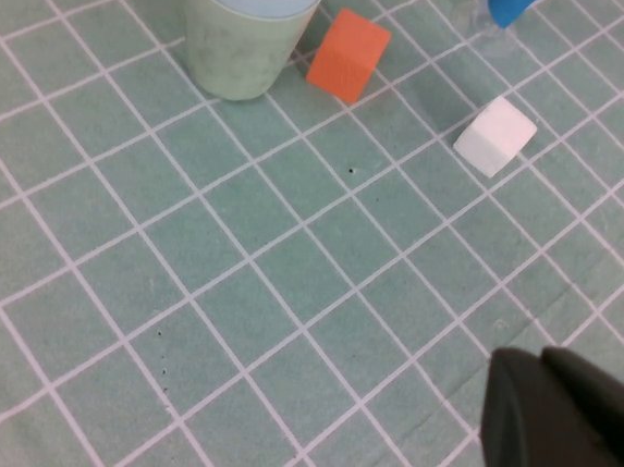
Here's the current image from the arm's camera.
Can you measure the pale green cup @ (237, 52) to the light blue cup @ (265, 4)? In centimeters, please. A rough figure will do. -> 4 cm
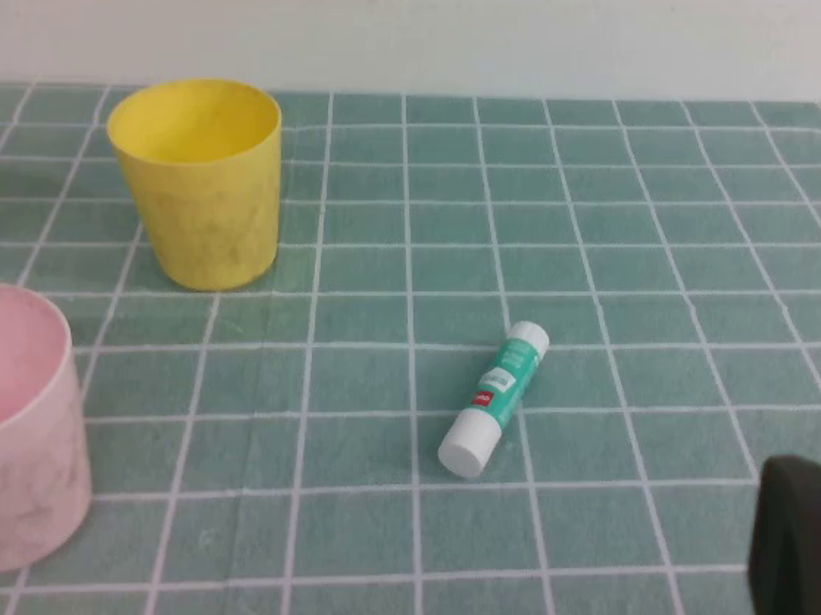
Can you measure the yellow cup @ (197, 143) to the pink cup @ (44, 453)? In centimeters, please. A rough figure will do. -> 21 cm
